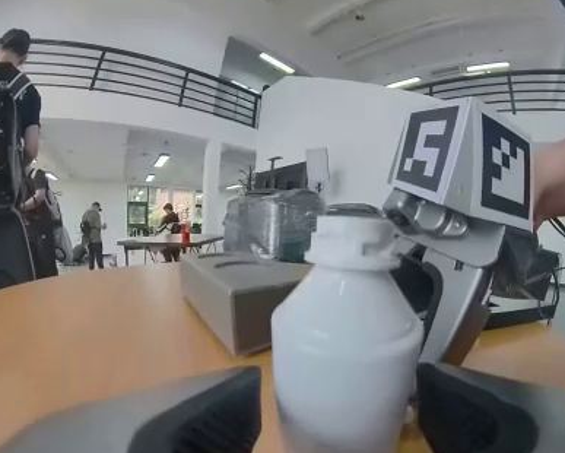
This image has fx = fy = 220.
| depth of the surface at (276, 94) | 4.820 meters |
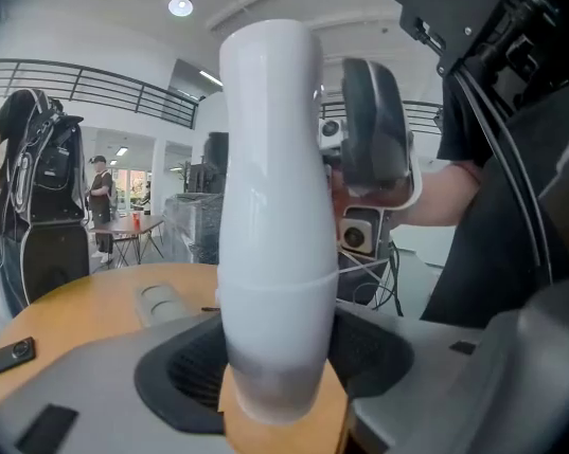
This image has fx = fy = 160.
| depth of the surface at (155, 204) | 3.740 meters |
